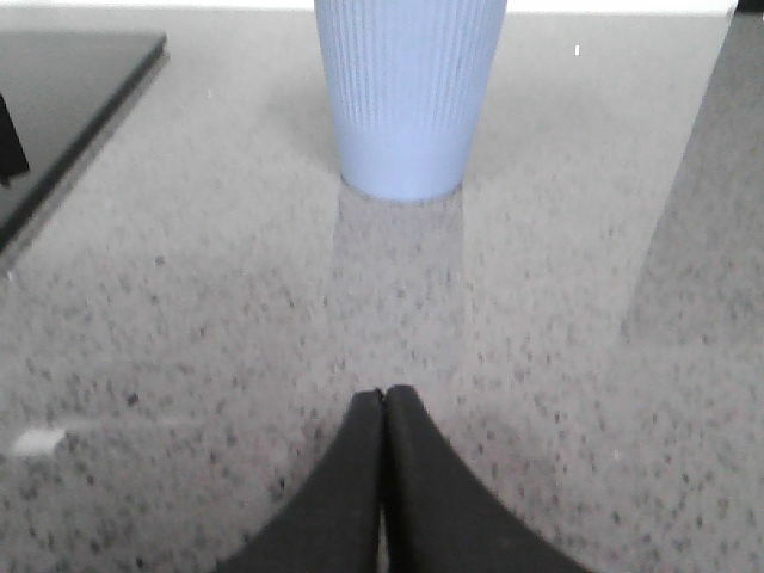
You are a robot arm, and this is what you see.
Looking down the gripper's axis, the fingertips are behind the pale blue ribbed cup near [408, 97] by 0.129 metres.
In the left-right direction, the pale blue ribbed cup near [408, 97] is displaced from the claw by 0.009 metres right.
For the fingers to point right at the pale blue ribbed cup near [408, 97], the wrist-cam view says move up.
